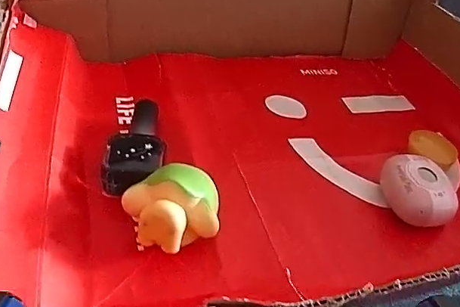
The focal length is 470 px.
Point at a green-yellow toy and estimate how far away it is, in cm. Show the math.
Location: (172, 206)
Endpoints: (137, 223), (216, 189)
Size in pixels = √((216 - 137)² + (223 - 189)²) = 86 px
Real size ≈ 4.2 cm
Depth = focal length · real size / size in pixels = 470 · 4.2 / 86 = 23.0 cm
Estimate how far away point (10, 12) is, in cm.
28.6
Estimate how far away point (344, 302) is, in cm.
17.2
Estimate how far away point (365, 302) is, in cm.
18.6
